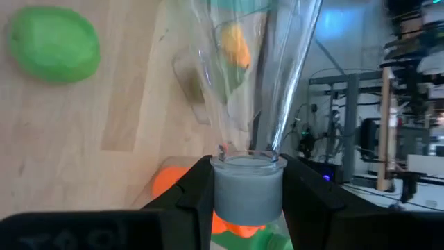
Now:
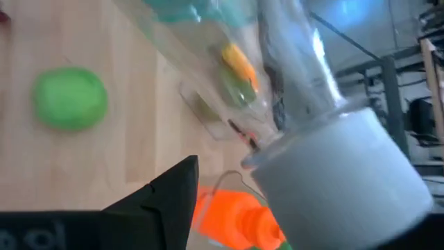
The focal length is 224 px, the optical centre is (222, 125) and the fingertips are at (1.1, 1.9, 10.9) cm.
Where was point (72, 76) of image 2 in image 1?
[65, 19]
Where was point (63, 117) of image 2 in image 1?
[46, 64]
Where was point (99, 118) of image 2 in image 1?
[87, 75]
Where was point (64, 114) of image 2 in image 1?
[49, 61]
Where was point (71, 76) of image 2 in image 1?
[63, 19]
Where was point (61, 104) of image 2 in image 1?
[47, 49]
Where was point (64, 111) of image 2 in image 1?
[49, 58]
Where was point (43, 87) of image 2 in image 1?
[29, 23]
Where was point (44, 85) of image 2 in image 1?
[31, 22]
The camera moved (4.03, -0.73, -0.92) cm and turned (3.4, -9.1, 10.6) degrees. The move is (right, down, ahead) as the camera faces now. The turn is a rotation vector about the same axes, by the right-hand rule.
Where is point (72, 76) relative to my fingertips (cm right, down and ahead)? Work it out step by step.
Match in image 1: (65, 19)
Lens distortion: small
With the camera's turn undone = (65, 19) rotated by (-3.4, 9.1, -10.6) degrees = (102, 68)
Parallax in x = 102 - 72 = 30 px
Pixels from centre = 102 - 222 = -120 px
Depth = (focal length × move right - pixels from centre × move ahead) / parallax = (224 × 4.03 - (-120) × (-0.92)) / 30 = (902.72 - 110.4) / 30 = 792.32 / 30 = 26.4 cm
Right of the camera ≈ -18.0 cm
Down from the camera ≈ -5.8 cm
Offset = (right, down, depth) - fingertips = (-18.0, -5.8, 26.4) - (1.1, 1.9, 10.9) = (-19.1, -7.7, 15.5) cm
Between the fingers? no
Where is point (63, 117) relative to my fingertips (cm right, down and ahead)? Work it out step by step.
Match in image 1: (46, 64)
Lens distortion: small
With the camera's turn undone = (46, 64) rotated by (-3.4, 9.1, -10.6) degrees = (93, 110)
Parallax in x = 93 - 63 = 30 px
Pixels from centre = 93 - 222 = -129 px
Depth = (focal length × move right - pixels from centre × move ahead) / parallax = (224 × 4.03 - (-129) × (-0.92)) / 30 = (902.72 - 118.68) / 30 = 784.04 / 30 = 26.1 cm
Right of the camera ≈ -18.8 cm
Down from the camera ≈ -0.9 cm
Offset = (right, down, depth) - fingertips = (-18.8, -0.9, 26.1) - (1.1, 1.9, 10.9) = (-19.9, -2.8, 15.2) cm
Between the fingers? no
